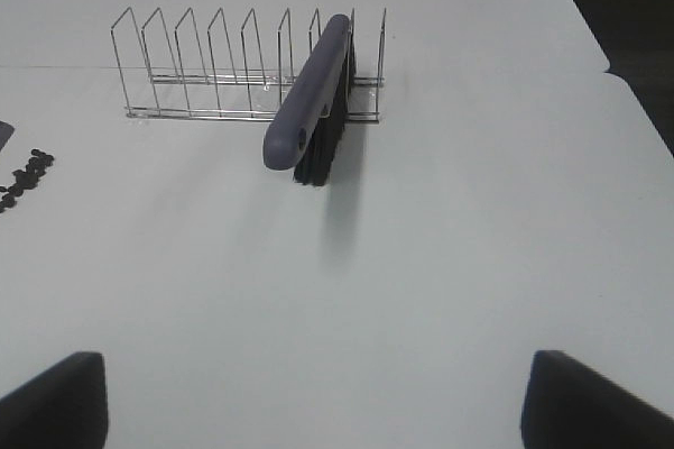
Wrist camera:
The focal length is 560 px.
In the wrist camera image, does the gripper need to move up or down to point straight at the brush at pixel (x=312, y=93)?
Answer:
Up.
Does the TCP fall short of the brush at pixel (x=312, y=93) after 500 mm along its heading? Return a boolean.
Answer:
False
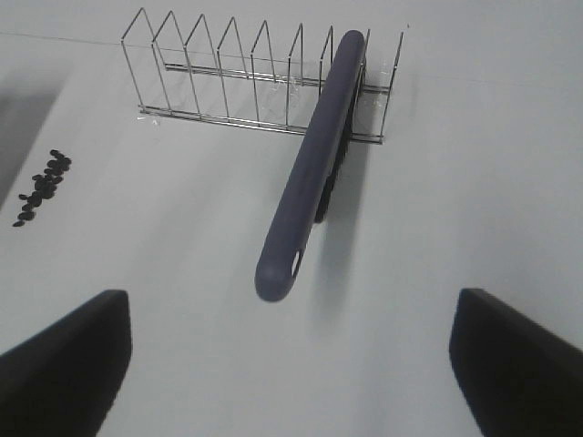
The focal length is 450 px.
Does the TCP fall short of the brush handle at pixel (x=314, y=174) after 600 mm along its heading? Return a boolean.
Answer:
False
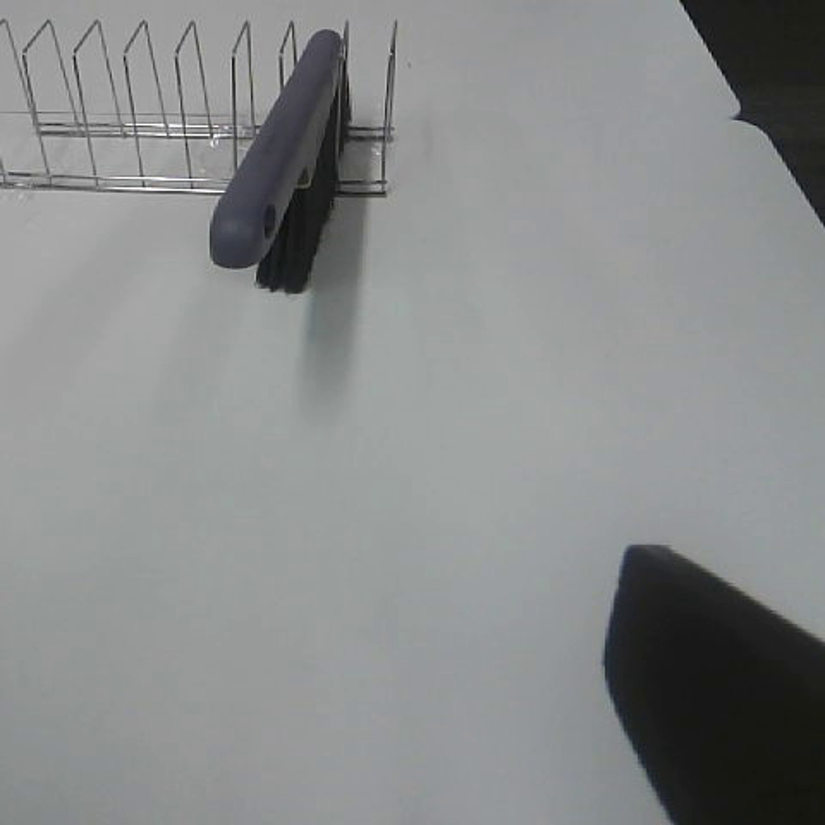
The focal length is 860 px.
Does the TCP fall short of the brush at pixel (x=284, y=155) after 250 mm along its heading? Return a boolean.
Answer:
True
